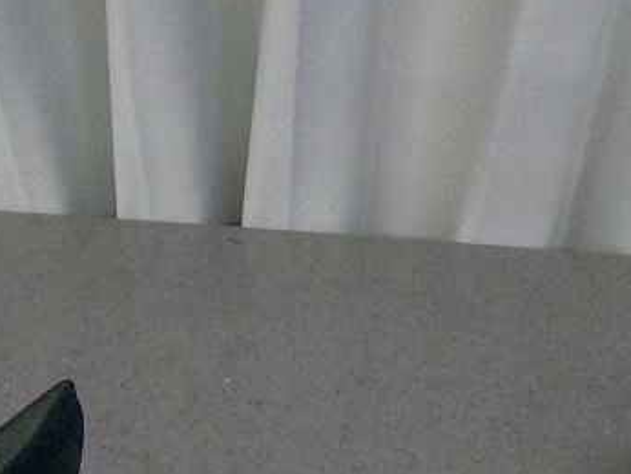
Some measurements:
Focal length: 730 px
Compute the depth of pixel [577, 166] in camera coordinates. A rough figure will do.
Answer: 62 cm
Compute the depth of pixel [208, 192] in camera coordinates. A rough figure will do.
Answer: 67 cm
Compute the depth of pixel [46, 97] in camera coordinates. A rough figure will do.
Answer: 64 cm
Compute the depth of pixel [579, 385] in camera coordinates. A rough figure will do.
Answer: 50 cm
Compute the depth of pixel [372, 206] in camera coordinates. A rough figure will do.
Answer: 67 cm
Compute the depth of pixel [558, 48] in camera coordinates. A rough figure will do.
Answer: 56 cm
